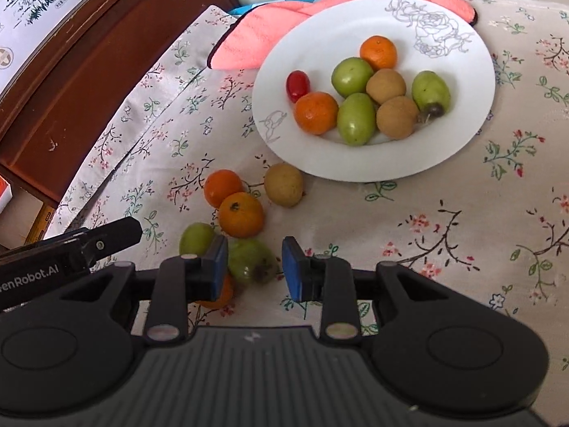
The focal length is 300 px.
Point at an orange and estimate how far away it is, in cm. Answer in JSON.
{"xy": [316, 110], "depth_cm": 20.0}
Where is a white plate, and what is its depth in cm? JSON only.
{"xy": [431, 38], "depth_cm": 20.5}
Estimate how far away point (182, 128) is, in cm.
32.5
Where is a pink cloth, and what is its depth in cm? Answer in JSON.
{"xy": [245, 45], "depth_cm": 31.6}
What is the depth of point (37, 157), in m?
0.326
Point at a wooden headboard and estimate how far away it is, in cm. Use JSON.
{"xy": [51, 117], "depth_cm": 32.5}
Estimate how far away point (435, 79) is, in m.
0.163
